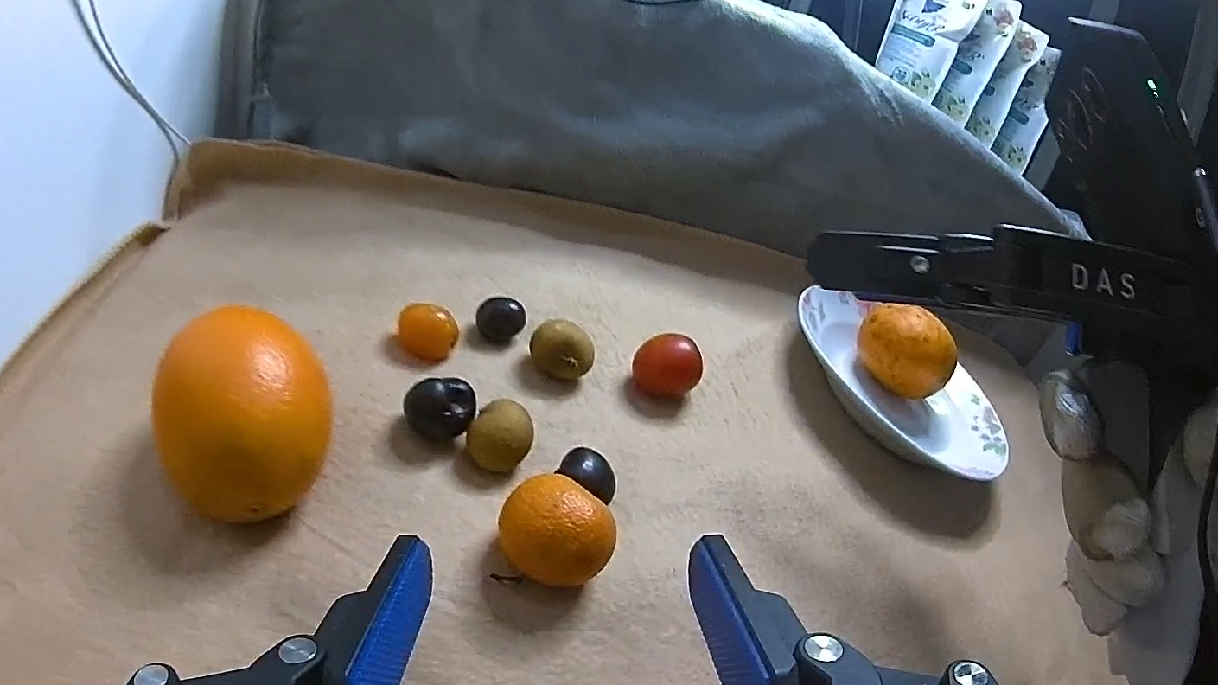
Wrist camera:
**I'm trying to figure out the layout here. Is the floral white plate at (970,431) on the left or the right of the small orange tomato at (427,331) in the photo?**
Right

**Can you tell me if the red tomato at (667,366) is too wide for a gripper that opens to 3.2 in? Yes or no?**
No

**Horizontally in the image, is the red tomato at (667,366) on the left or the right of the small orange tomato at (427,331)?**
Right

